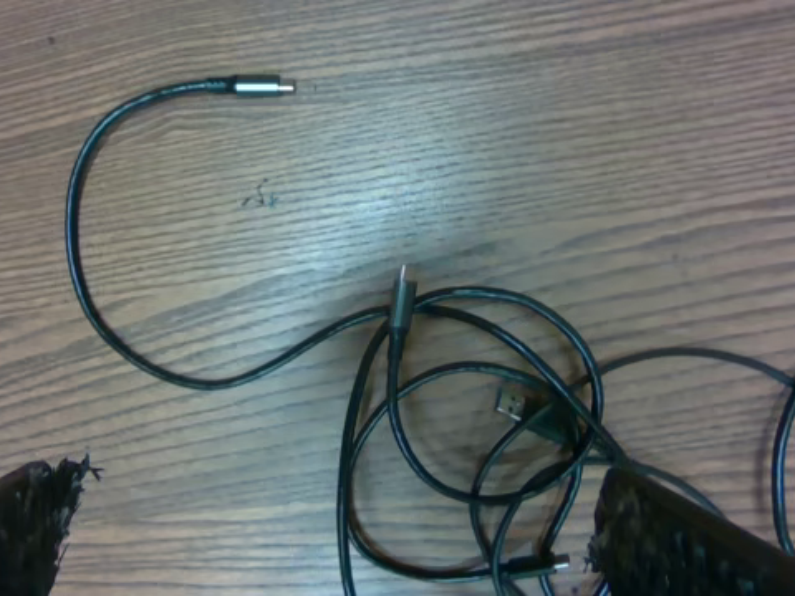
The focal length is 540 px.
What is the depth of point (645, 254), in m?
0.26
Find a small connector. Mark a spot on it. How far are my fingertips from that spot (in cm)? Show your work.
Where the fingertips would meet: pixel (337, 492), depth: about 9.5 cm
Small connector: pixel (252, 85), depth: about 26.4 cm
Forward = object depth - fingertip depth = 26.4 - 9.5 = 16.9 cm
Right of the fingertips: about -4.2 cm
Down from the fingertips: about -13.9 cm
Total distance = sqrt(forward^2 + right^2 + down^2) = sqrt(16.9^2 + (-4.2)^2 + (-13.9)^2) = 22.3 cm
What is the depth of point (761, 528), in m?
0.26
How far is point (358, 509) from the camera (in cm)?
27.9
